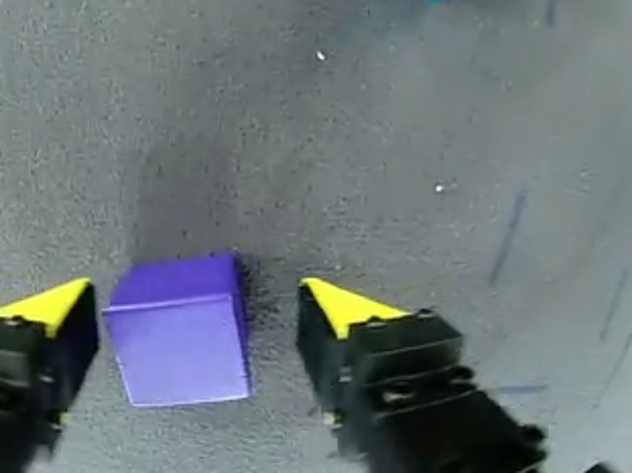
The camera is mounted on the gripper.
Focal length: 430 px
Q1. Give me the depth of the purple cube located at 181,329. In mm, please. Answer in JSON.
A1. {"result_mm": 89}

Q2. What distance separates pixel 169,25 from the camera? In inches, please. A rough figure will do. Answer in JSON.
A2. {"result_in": 4}

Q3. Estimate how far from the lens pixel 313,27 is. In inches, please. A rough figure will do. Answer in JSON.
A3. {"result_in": 4}

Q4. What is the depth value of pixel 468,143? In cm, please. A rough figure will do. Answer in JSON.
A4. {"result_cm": 12}

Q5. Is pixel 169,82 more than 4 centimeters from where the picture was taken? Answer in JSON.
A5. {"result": true}

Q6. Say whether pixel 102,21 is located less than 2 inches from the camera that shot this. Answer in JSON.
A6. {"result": false}

